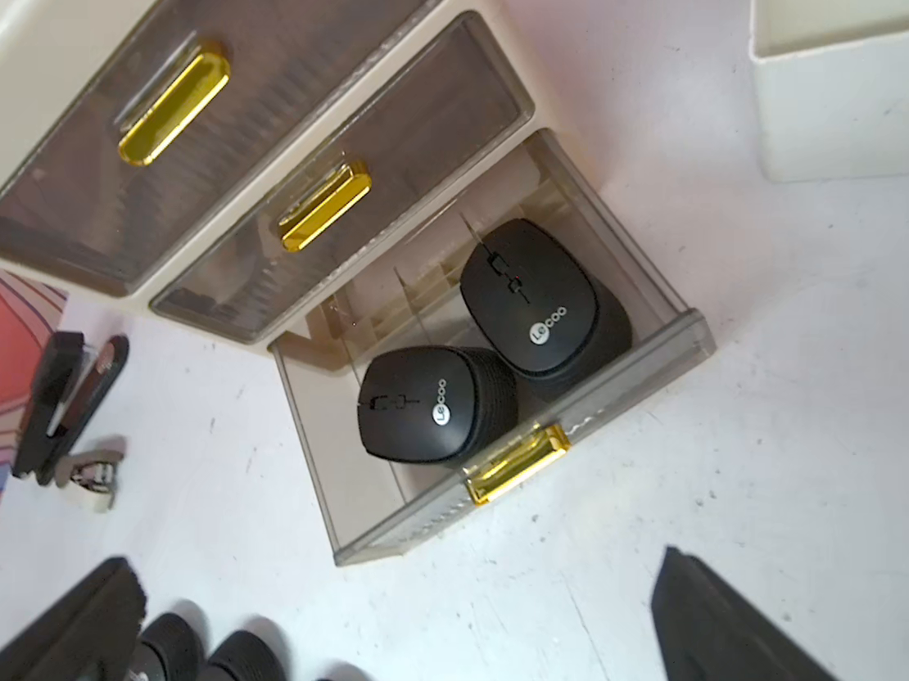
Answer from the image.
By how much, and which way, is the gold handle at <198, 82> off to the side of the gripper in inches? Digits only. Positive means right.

-2.8

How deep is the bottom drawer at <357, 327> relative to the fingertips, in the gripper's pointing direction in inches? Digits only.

10.1

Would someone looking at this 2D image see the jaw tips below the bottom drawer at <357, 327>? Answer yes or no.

yes

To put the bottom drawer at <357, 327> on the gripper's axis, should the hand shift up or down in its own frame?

down

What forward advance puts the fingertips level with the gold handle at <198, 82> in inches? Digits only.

5.2

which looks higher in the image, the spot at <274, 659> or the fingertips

the fingertips

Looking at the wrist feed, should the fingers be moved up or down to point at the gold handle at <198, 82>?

up

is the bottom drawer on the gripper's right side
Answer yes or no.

no

